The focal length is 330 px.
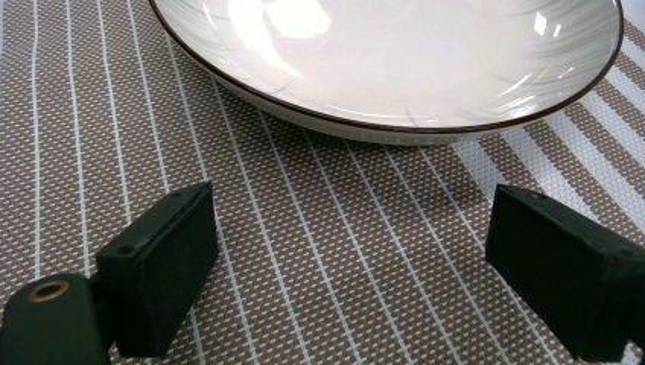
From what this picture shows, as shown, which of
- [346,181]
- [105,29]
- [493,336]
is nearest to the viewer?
[493,336]

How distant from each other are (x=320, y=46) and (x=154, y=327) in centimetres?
11.7

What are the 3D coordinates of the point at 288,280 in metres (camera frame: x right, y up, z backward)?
(-0.010, -0.029, -0.097)

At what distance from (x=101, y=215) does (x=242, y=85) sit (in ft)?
0.200

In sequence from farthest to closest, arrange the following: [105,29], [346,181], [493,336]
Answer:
[105,29], [346,181], [493,336]

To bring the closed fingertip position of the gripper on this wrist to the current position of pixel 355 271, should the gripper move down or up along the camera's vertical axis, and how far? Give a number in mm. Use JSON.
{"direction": "down", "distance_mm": 19}

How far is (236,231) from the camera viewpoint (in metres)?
0.103

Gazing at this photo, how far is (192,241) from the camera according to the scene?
75 millimetres

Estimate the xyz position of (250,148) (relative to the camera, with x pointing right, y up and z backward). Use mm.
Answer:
(-26, 12, -118)

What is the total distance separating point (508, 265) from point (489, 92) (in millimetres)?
73

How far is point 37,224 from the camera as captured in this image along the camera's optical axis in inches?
3.91

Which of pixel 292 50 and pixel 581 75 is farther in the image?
pixel 292 50

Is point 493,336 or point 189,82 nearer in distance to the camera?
point 493,336

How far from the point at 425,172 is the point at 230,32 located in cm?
9.4

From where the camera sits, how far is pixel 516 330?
0.094m

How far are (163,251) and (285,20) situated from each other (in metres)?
0.116

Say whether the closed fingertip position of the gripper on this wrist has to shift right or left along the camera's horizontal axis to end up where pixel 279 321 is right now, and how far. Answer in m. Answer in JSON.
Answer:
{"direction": "left", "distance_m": 0.022}

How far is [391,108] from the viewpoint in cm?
12.0

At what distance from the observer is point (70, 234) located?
0.323ft

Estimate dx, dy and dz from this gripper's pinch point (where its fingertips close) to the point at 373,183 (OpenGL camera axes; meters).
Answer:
(0.008, 0.007, -0.001)

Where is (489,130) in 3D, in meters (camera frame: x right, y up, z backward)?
(0.045, 0.014, -0.088)

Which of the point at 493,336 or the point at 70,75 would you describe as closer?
the point at 493,336

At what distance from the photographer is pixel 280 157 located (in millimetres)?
117

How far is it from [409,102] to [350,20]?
54mm

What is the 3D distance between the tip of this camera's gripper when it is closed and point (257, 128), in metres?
0.044

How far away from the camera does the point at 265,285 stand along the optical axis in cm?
9.6

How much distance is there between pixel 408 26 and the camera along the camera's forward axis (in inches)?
5.88
